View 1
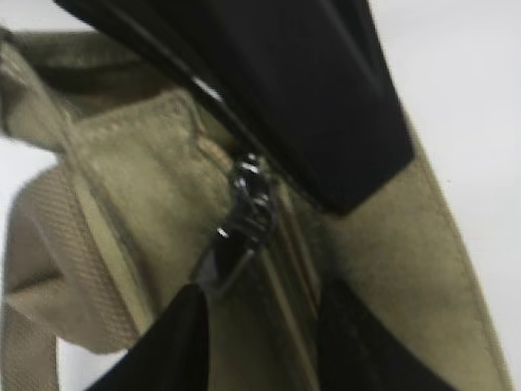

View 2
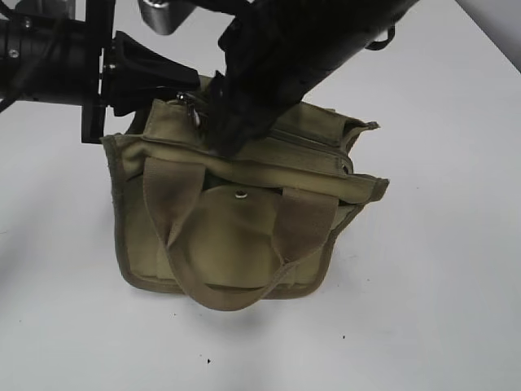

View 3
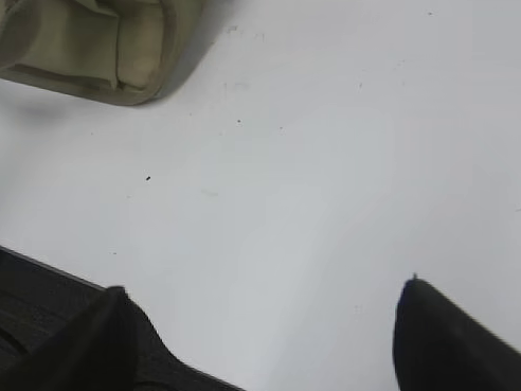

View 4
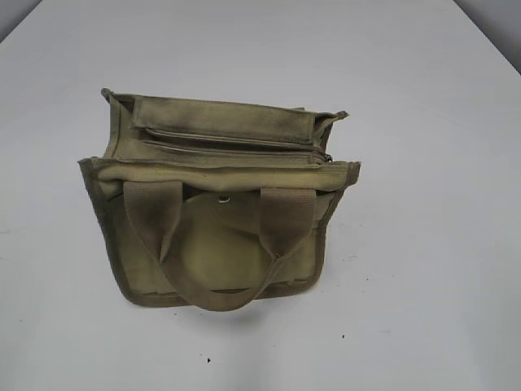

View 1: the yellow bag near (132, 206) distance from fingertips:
46 millimetres.
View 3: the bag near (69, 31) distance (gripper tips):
345 millimetres.
